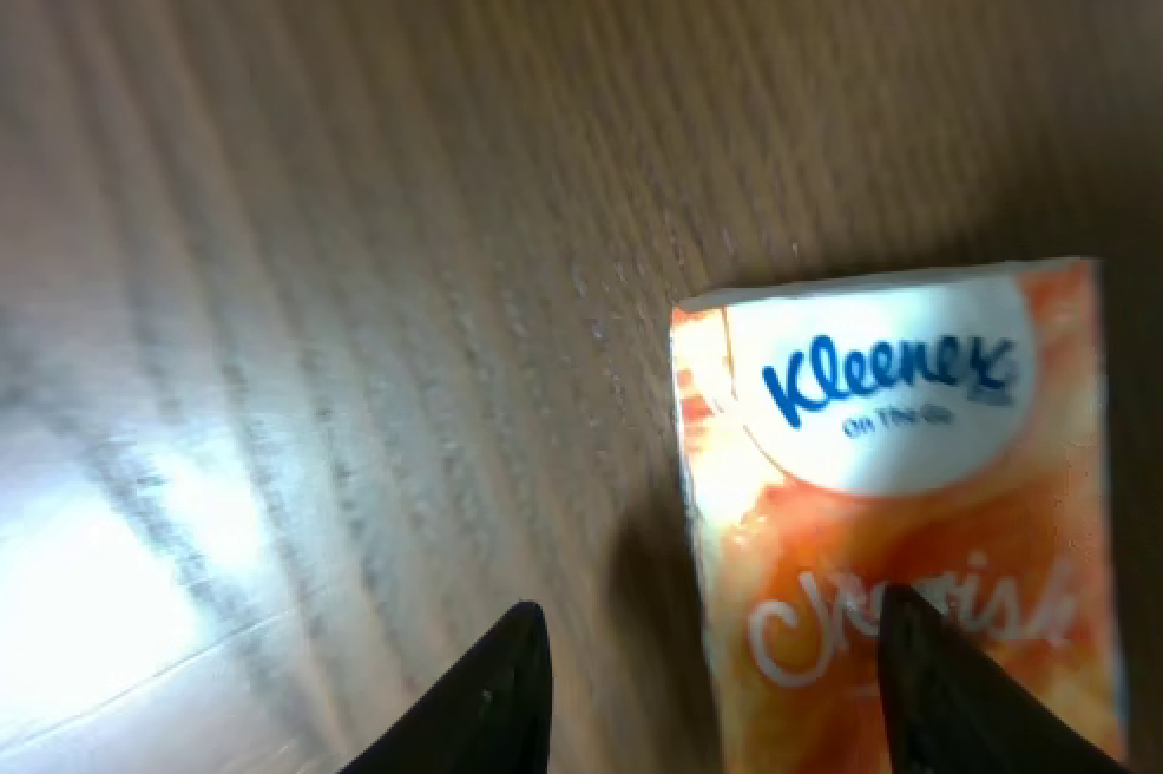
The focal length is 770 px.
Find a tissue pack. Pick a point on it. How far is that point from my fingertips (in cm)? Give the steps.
Where the fingertips would meet: at (694, 662), depth ≈ 9.5 cm
Tissue pack: at (907, 503), depth ≈ 9.0 cm
Forward = object depth - fingertip depth = 9.0 - 9.5 = -0.5 cm
Right of the fingertips ≈ 2.5 cm
Down from the fingertips ≈ -2.0 cm
Total distance = √(forward² + right² + down²) = √((-0.5)² + 2.5² + (-2.0)²) = 3.2 cm
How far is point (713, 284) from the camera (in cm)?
11.5
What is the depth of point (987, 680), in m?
0.069
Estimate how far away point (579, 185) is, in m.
0.111
